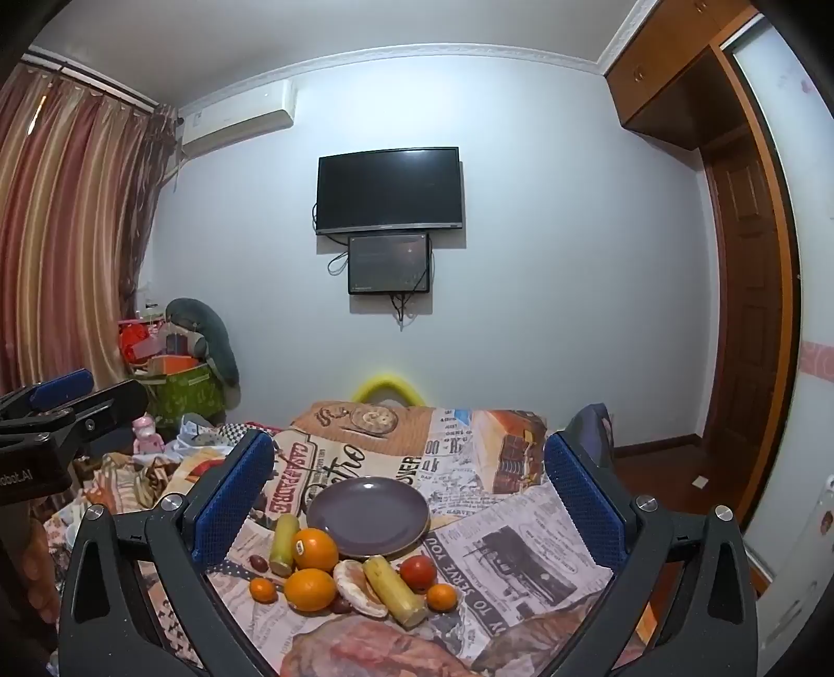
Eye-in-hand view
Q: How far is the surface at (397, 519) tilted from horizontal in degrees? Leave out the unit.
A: 10
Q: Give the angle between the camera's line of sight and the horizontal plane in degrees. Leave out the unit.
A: 10
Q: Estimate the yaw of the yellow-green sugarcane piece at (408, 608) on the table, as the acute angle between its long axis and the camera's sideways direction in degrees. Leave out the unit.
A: 52
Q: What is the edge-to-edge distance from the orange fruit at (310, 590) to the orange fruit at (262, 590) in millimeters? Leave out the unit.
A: 16
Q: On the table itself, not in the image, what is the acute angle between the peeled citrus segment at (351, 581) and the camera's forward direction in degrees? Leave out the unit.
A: 29
